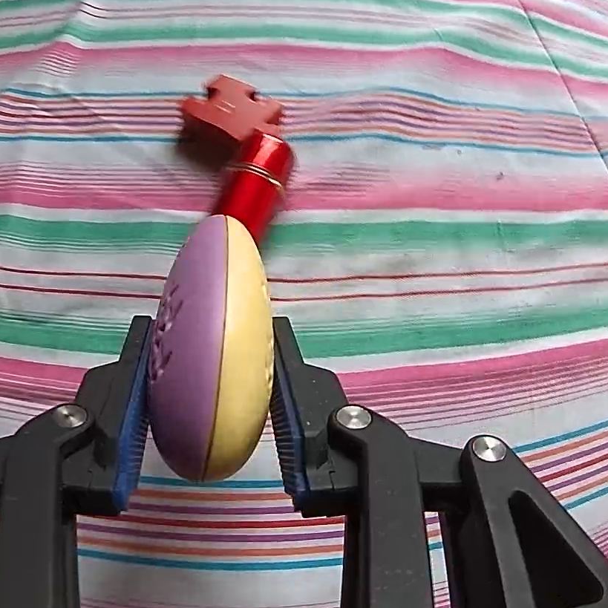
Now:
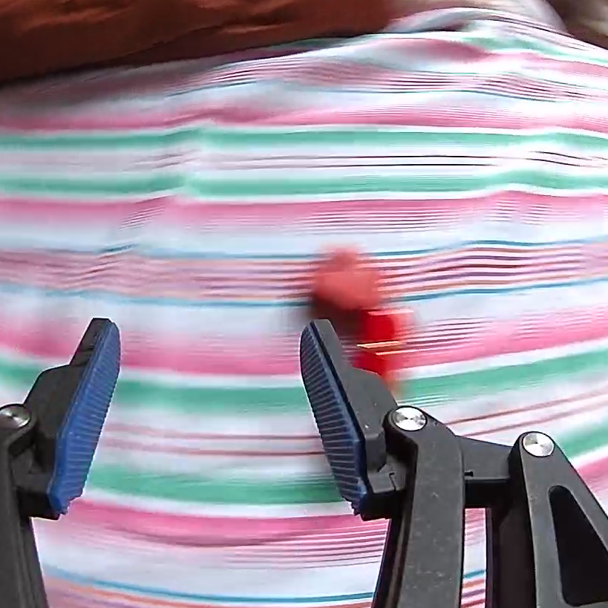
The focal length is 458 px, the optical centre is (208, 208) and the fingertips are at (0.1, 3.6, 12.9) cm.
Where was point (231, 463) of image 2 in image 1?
[81, 303]
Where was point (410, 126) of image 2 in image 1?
out of view
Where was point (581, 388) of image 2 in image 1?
[517, 263]
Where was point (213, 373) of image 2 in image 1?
[73, 207]
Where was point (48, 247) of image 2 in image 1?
out of view
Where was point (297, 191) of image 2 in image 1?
[194, 36]
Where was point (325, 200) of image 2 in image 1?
[223, 45]
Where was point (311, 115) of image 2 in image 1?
out of view
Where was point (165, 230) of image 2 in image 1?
[52, 75]
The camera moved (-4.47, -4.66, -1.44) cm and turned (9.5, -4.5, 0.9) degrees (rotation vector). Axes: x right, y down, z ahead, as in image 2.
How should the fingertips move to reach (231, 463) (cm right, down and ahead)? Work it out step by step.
In image 1: (81, 303)
Lens distortion: too large to triangulate
Depth by eye ≈ 17.9 cm
Right of the camera ≈ 1.0 cm
Down from the camera ≈ 11.2 cm
From the fingertips = (right, down, depth) − fingertips = (1.0, 11.2, 17.9) − (0.1, 3.6, 12.9) = (0.9, 7.6, 5.0) cm
Between the fingers? no
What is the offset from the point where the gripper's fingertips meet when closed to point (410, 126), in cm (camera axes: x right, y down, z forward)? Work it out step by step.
In image 1: out of view, so can't triangulate
Depth by eye ≈ 30.4 cm
Right of the camera ≈ 14.6 cm
Down from the camera ≈ -6.0 cm
From the fingertips = (right, down, depth) − fingertips = (14.6, -6.0, 30.4) − (0.1, 3.6, 12.9) = (14.5, -9.6, 17.5) cm
Between the fingers? no
